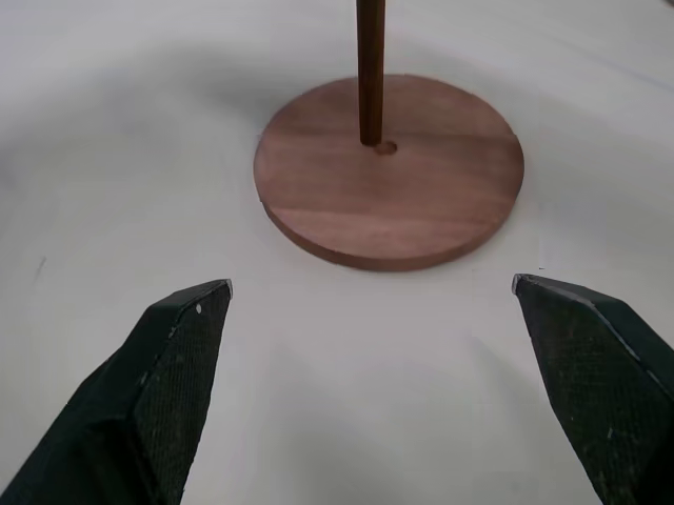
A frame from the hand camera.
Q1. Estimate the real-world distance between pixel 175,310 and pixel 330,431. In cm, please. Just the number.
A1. 7.1

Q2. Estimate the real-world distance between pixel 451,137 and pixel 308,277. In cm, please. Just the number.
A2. 11.2

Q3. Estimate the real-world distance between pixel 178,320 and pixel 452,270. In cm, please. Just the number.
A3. 14.4

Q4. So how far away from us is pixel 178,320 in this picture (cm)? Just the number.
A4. 7.2

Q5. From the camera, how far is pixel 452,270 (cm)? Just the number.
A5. 19.0

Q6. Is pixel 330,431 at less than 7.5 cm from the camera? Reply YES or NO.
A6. NO

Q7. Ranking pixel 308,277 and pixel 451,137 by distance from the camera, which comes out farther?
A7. pixel 451,137

